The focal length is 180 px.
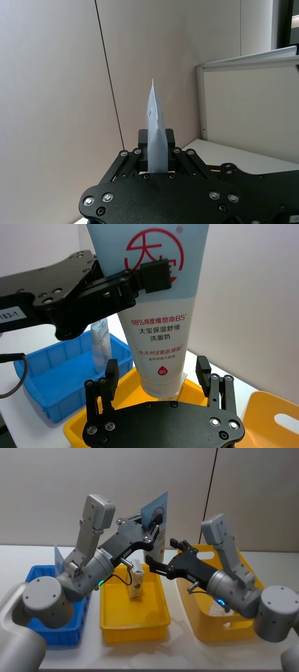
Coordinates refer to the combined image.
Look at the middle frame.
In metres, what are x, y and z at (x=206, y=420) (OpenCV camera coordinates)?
(0.028, 0.044, 0.094)

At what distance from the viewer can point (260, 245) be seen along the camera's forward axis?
0.373 meters

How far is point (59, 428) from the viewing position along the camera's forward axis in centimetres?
37.0

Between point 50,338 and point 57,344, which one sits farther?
point 50,338

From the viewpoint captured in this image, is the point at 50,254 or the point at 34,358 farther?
the point at 50,254

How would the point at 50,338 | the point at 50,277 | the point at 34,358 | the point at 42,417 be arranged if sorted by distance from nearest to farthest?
1. the point at 50,277
2. the point at 42,417
3. the point at 34,358
4. the point at 50,338

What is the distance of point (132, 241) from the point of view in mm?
91

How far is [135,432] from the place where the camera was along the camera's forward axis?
0.294 feet

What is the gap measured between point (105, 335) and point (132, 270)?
13.03 inches

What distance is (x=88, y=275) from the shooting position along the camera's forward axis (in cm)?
11.5

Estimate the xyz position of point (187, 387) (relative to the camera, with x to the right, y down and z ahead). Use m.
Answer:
(0.083, 0.115, 0.409)

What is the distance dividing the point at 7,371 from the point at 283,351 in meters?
0.691

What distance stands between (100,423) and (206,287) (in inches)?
18.32

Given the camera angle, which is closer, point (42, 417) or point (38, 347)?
point (42, 417)

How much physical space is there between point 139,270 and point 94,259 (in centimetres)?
4.2

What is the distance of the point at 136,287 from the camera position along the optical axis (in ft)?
0.376

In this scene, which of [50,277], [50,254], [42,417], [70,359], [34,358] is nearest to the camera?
[50,277]

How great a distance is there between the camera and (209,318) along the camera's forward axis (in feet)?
1.715

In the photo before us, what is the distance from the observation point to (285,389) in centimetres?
46.5

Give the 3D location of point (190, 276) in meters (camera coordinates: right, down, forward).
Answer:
(0.024, -0.035, 0.107)

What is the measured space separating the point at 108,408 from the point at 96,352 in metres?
0.347

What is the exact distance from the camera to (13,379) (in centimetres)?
45.8

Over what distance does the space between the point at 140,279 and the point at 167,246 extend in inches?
1.07
